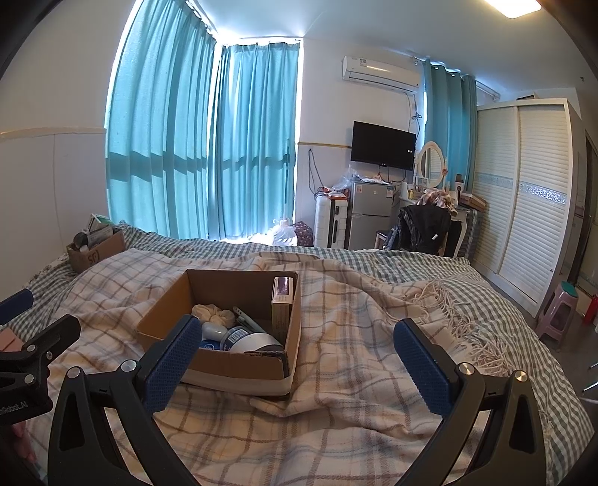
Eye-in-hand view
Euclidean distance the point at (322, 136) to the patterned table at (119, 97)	Patterned table not found
fridge (x, y)	(368, 217)
distance camera to the point at (267, 149)	2.3 metres
